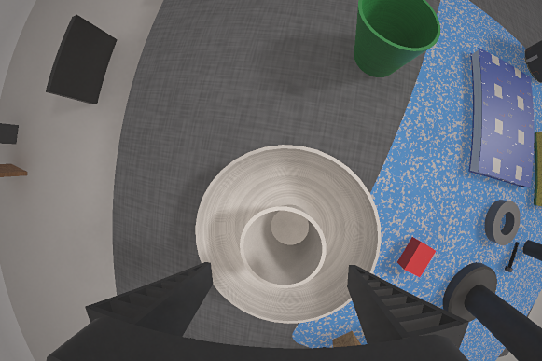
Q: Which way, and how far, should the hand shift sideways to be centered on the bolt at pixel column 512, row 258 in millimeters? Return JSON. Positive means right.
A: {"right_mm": 334}
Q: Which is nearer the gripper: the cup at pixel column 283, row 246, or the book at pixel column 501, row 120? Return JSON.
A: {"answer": "cup"}
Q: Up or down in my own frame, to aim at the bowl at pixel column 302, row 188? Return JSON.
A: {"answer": "up"}
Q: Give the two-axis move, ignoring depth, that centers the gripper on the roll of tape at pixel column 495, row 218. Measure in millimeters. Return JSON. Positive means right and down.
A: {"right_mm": 266, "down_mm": -7}
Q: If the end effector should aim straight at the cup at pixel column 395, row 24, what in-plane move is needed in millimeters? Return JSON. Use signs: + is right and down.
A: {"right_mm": 117, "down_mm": -223}
